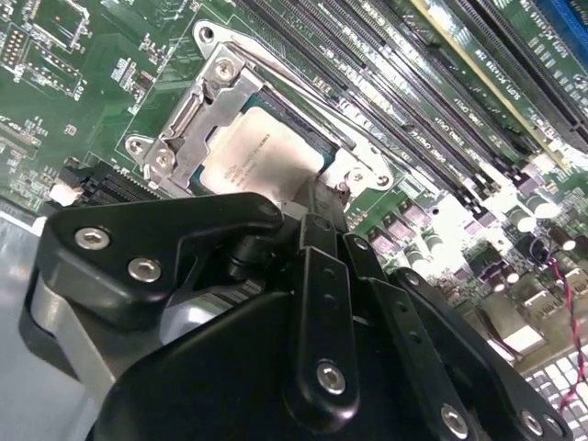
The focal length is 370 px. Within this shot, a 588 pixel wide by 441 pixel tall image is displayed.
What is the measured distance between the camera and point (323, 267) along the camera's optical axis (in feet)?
0.320

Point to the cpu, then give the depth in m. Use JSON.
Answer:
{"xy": [262, 160], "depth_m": 0.154}

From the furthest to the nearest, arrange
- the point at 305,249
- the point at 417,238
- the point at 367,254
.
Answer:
1. the point at 417,238
2. the point at 367,254
3. the point at 305,249

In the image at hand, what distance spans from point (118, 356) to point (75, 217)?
0.099 ft

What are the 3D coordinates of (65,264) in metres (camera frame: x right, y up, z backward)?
(-0.042, -0.009, -0.067)

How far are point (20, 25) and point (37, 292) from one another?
0.386 ft

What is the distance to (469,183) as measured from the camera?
0.163m

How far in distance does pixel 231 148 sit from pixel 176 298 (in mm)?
75

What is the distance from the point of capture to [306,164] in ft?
0.509

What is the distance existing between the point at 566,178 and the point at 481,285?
0.224 ft

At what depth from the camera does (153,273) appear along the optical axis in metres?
0.073

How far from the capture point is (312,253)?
10.1 centimetres

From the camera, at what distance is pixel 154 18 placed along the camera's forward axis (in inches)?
5.27

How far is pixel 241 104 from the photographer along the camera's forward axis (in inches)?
5.60

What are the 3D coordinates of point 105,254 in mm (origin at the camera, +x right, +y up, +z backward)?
(-37, -7, -72)

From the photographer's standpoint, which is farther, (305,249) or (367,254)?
(367,254)

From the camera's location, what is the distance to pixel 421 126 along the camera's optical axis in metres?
0.153

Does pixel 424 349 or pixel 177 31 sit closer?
pixel 424 349
